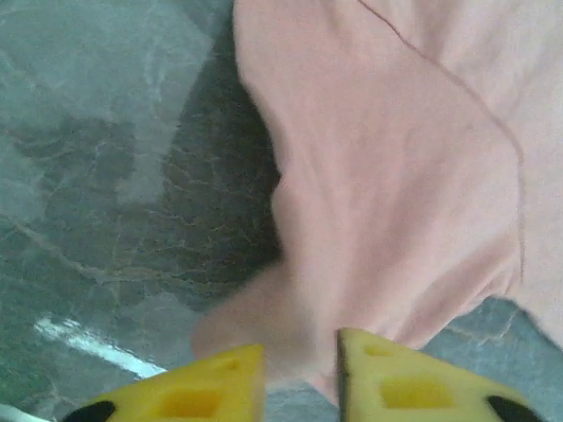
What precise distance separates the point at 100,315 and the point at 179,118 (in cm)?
7.5

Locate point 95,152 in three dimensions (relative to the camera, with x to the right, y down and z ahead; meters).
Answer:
(-0.062, -0.020, 0.141)

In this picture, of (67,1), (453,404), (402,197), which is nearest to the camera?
(453,404)

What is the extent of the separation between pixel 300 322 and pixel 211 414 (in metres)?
0.085

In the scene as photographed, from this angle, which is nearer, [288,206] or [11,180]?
[11,180]

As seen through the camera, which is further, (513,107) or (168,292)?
(513,107)

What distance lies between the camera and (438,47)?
0.617ft

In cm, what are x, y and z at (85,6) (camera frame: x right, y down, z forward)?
(-6.3, -6.6, 13.4)

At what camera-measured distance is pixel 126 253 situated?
0.150 m

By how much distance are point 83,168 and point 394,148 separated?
128 millimetres

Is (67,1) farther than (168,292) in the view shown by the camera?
No

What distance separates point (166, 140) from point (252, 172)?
35 mm

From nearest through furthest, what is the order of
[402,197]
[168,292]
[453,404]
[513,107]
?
1. [453,404]
2. [168,292]
3. [402,197]
4. [513,107]

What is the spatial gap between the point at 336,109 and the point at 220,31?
0.056 m

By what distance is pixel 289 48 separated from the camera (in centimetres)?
15.9

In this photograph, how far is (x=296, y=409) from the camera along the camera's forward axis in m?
0.187

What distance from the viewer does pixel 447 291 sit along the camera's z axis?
0.209 metres

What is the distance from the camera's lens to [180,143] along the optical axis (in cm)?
15.2

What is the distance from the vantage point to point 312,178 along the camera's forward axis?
0.169 m

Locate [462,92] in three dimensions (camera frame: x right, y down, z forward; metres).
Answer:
(0.088, -0.057, 0.197)

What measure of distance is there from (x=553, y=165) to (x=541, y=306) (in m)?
0.084

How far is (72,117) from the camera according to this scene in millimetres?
137

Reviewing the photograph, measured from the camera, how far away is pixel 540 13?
0.697 ft
